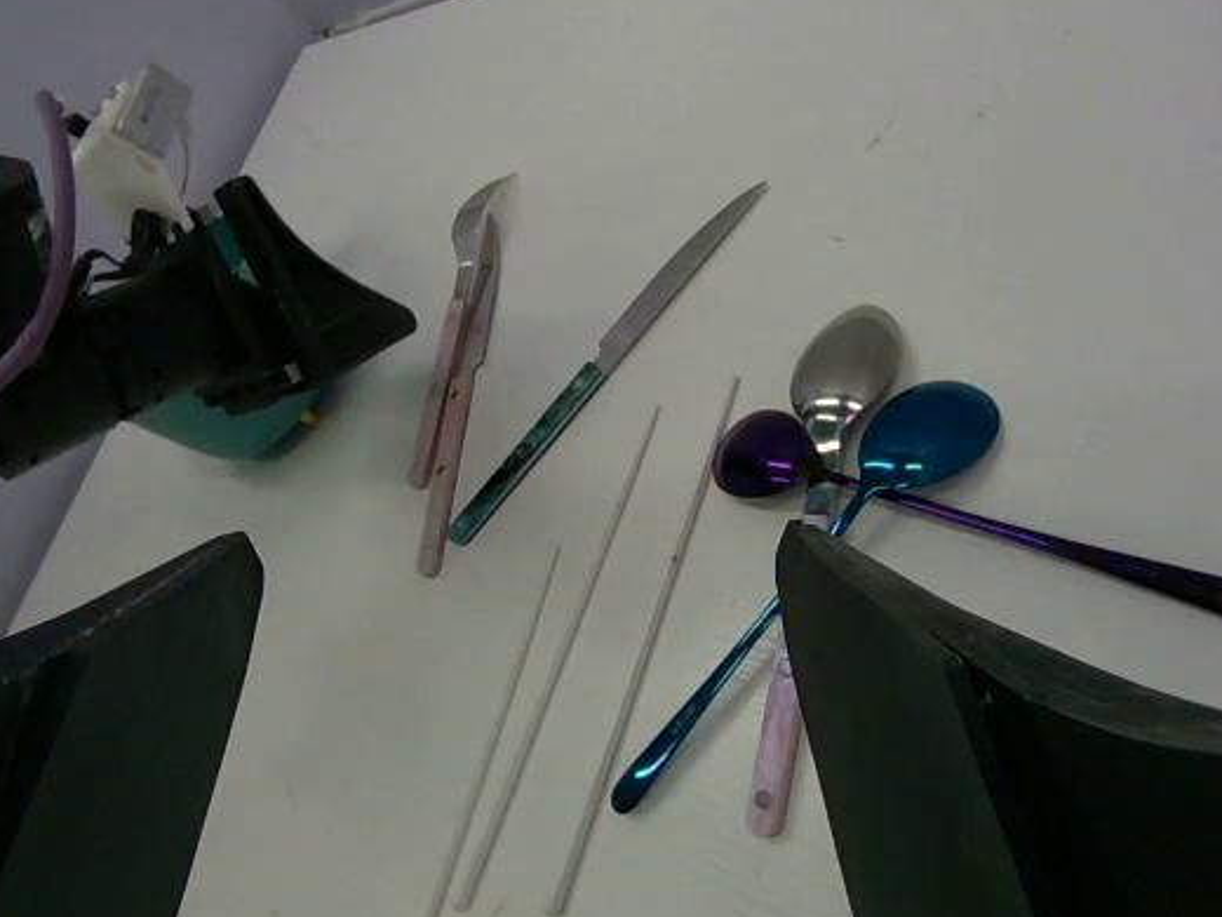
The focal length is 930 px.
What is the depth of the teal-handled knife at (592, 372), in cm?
46.0
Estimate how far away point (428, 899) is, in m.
0.389
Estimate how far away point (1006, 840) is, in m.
0.076
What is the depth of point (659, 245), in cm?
47.3
